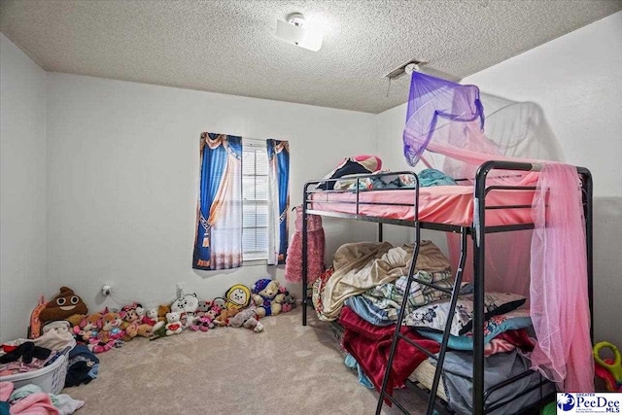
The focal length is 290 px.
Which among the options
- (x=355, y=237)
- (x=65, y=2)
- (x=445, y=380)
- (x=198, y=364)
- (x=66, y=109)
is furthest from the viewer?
(x=355, y=237)

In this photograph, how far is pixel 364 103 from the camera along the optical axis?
3742 mm

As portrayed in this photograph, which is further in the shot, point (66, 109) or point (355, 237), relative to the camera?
point (355, 237)

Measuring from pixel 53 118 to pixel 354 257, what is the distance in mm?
3198

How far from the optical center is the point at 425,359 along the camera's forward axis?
1648mm

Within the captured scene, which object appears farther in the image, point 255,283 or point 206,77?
point 255,283

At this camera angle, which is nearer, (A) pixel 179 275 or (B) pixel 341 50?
(B) pixel 341 50

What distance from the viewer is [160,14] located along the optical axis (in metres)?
1.90

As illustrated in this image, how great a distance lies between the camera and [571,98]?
6.88 feet

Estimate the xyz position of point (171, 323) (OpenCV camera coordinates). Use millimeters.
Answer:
(-1401, 1162, 2896)

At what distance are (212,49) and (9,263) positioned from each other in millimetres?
2287

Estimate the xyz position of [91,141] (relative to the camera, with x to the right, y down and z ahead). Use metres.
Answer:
(-2.21, -0.67, 2.91)

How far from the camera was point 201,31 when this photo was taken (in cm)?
209

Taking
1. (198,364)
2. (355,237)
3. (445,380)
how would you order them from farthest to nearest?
(355,237), (198,364), (445,380)

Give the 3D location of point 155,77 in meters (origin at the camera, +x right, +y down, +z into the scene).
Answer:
(-1.57, -1.31, 2.90)

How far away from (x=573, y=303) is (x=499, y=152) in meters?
1.37

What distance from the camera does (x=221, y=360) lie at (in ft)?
7.83

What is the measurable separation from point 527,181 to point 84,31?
10.1 ft

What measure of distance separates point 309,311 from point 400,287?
170cm

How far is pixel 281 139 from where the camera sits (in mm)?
3660

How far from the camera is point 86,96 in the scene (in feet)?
9.44

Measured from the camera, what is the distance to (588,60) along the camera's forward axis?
202 cm

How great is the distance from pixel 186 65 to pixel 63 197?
1.77 metres
